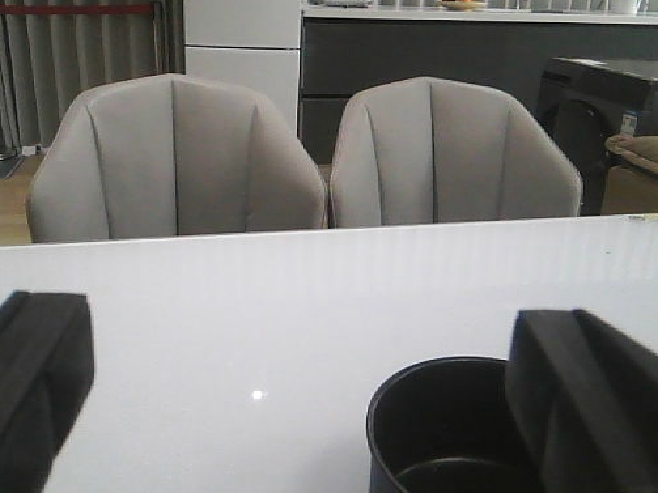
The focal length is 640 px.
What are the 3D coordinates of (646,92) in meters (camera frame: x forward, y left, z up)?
(1.991, -0.978, 0.477)

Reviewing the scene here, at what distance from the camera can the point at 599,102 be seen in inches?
86.66

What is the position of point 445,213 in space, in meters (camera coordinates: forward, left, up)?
(1.308, -0.236, 0.067)

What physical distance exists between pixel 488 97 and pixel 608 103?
1075mm

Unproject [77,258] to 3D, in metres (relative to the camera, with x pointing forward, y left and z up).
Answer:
(0.818, 0.321, -0.015)

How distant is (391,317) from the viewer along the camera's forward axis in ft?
2.359

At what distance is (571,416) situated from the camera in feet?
0.285

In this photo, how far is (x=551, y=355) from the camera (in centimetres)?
9.3

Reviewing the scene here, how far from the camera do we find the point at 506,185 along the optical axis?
1.271 meters

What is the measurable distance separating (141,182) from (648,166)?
4.707ft

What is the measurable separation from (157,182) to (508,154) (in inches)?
26.64

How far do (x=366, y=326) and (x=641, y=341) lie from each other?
286mm

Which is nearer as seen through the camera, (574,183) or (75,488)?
(75,488)

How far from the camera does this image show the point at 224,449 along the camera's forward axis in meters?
0.511

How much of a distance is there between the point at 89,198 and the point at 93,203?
12 millimetres

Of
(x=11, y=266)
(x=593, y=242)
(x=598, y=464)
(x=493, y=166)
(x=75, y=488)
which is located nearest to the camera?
(x=598, y=464)

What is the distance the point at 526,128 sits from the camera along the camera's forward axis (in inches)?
49.21

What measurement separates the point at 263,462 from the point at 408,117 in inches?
35.30

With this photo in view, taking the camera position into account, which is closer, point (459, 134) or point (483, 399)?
point (483, 399)

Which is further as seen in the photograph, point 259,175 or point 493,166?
point 493,166

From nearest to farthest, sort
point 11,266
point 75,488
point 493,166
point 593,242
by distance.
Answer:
point 75,488 → point 11,266 → point 593,242 → point 493,166

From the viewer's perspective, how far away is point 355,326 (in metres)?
0.697

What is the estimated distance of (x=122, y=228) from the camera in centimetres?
113.8
